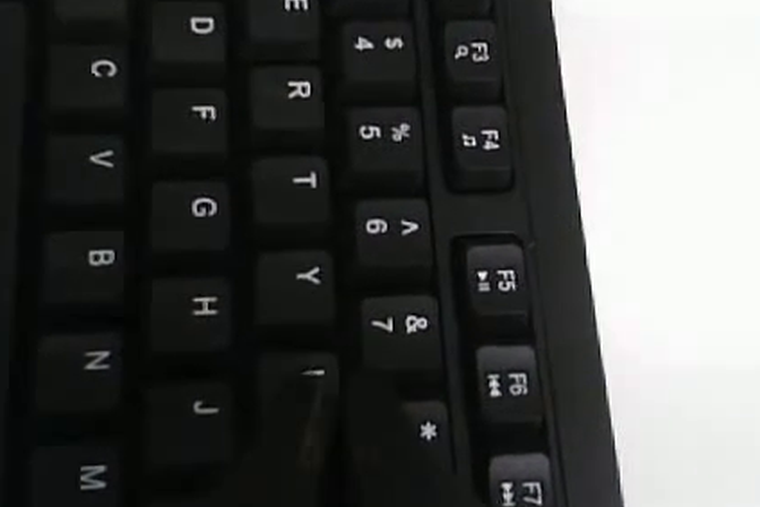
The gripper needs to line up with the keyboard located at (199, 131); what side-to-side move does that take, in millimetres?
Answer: 25 mm to the left or so.
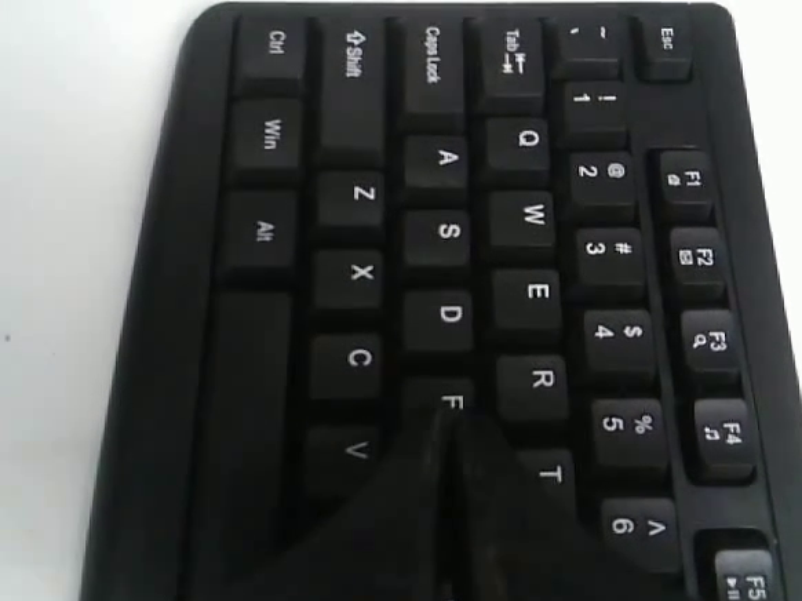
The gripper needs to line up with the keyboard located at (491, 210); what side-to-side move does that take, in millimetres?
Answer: 10 mm to the right or so.
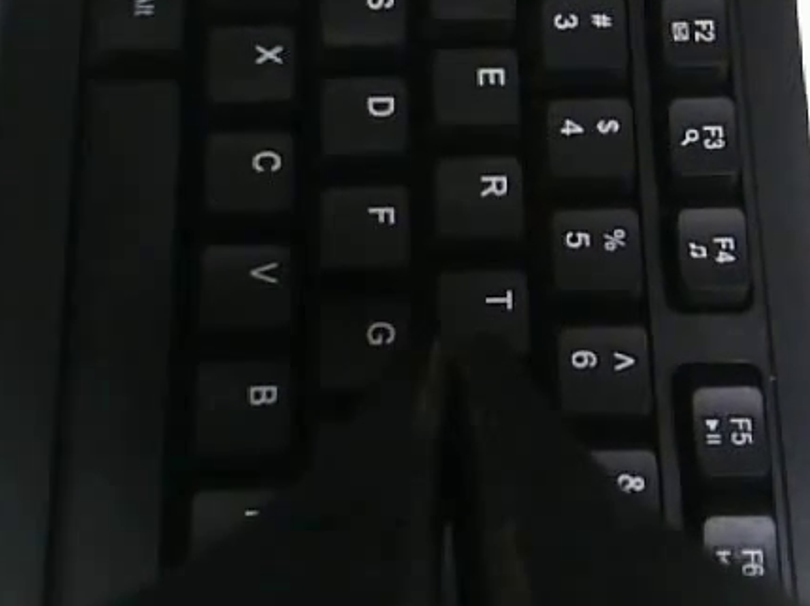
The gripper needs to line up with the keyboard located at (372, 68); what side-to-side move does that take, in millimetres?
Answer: 13 mm to the left or so.
